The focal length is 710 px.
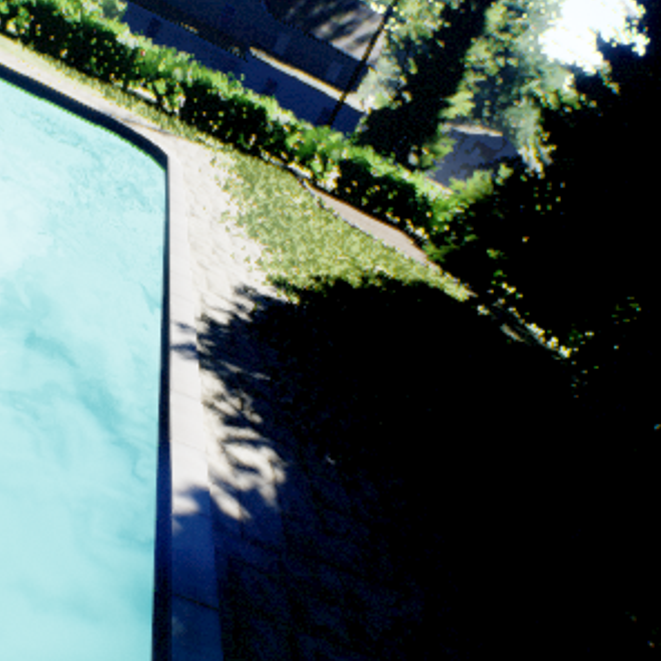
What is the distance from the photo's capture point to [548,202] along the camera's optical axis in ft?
55.5

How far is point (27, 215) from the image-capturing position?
56.7 feet

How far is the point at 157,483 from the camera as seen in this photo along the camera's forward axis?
5497 mm

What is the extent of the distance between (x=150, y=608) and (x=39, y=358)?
23.4 feet

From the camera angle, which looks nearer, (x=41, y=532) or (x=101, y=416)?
(x=41, y=532)

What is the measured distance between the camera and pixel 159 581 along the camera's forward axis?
4.43 meters

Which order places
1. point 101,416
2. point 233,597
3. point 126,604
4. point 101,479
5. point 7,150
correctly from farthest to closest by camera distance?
point 7,150
point 101,416
point 101,479
point 126,604
point 233,597

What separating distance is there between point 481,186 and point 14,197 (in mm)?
11906

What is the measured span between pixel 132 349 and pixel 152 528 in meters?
5.14

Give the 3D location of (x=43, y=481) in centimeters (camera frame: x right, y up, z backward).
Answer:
(-332, -176, -778)

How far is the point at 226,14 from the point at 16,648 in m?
60.1

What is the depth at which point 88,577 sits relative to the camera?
6363 mm

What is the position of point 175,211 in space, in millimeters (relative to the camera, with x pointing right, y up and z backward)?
(-2760, 2104, -12308)

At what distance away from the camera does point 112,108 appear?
781 inches

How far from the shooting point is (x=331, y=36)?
6093 cm

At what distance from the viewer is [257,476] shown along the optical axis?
5.78 meters

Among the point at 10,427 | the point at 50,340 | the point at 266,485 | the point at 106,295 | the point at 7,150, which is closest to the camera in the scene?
the point at 266,485

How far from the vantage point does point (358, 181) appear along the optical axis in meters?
28.1

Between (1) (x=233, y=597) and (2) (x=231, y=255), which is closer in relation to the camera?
(1) (x=233, y=597)

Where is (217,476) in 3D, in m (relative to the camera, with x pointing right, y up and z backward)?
(-0.89, -1.13, -5.43)

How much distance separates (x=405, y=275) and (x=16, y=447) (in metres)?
12.2

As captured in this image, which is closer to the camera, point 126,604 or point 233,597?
point 233,597

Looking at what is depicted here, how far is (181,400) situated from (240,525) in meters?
1.49
